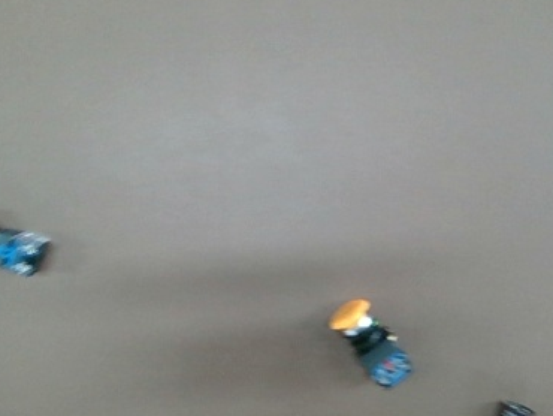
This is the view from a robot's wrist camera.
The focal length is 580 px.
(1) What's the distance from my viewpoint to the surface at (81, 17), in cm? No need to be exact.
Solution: about 52 centimetres
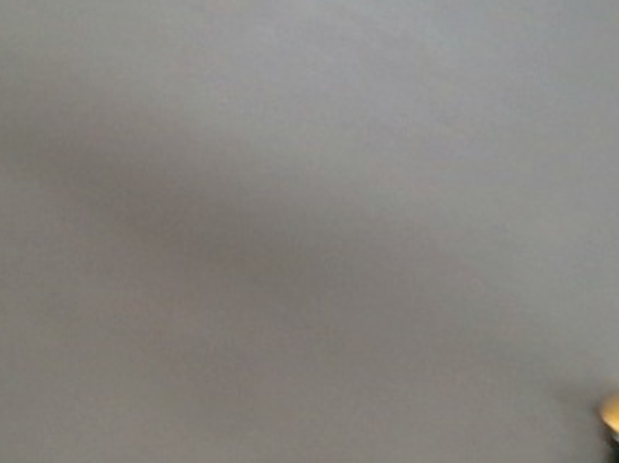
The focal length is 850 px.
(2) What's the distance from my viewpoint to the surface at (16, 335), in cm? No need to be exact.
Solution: about 49 centimetres
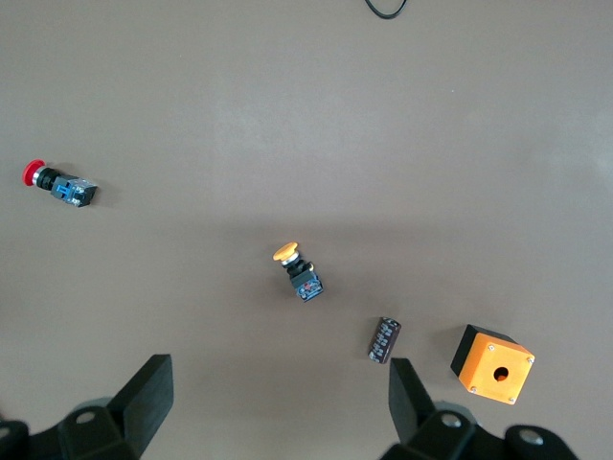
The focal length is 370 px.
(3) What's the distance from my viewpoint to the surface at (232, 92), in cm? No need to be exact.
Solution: about 50 centimetres
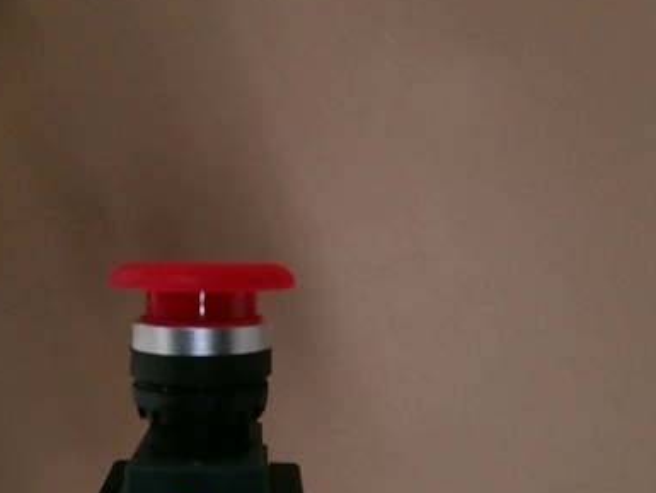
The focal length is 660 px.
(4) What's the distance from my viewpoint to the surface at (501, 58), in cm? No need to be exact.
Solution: about 36 centimetres
